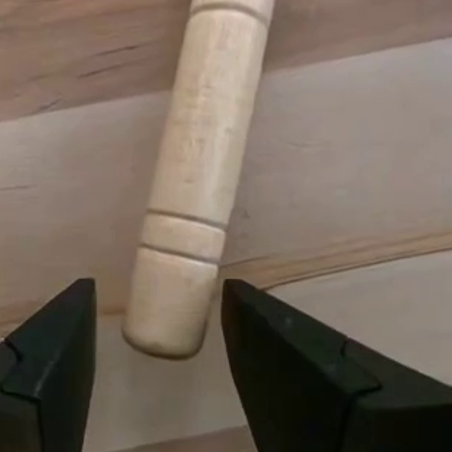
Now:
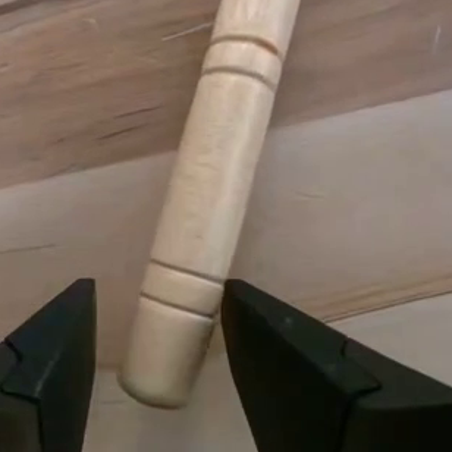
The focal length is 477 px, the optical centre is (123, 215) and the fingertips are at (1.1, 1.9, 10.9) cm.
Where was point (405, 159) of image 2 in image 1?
[403, 108]
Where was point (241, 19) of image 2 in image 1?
out of view
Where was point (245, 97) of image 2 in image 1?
[241, 36]
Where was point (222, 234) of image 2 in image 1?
[220, 181]
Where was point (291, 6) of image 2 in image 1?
out of view
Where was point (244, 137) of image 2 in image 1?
[240, 80]
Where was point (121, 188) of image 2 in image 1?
[105, 128]
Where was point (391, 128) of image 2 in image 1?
[389, 74]
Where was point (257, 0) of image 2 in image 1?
out of view
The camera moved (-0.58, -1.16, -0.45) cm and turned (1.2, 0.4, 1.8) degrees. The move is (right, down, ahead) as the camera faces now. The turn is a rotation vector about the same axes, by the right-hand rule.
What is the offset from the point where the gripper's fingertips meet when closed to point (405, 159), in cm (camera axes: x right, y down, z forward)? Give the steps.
In image 1: (403, 108)
Lens distortion: small
With the camera's turn undone = (403, 108) rotated by (-1.2, -0.4, -1.8) degrees = (394, 110)
Disparity in y = 110 - 159 = -49 px
Pixels from centre = 110 - 215 = -105 px
Depth = (focal length × move down - pixels from centre × move ahead) / disparity = (477 × (-1.16) - (-105) × (-0.45)) / (-49) = (-553.32 - 47.25) / (-49) = -600.57 / (-49) = 12.3 cm
Right of the camera = (x - centre x) × depth / focal length = (405 - 123) × 12.3 / 477 = 7.3 cm
Down from the camera = (y - centre y) × depth / focal length = (159 - 215) × 12.3 / 477 = -1.4 cm
From the fingertips = (right, down, depth) - fingertips = (7.3, -1.4, 12.3) - (1.1, 1.9, 10.9) = (6.2, -3.3, 1.4) cm
Between the fingers? no
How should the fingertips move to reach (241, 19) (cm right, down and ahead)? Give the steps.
In image 1: out of view, so can't triangulate
Depth by eye ≈ 10.2 cm
Right of the camera = (x - centre x) × depth / focal length = (241 - 123) × 10.2 / 477 = 2.5 cm
Down from the camera = (y - centre y) × depth / focal length = (19 - 215) × 10.2 / 477 = -4.2 cm
From the fingertips = (right, down, depth) - fingertips = (2.5, -4.2, 10.2) - (1.1, 1.9, 10.9) = (1.4, -6.1, -0.7) cm
Between the fingers? no
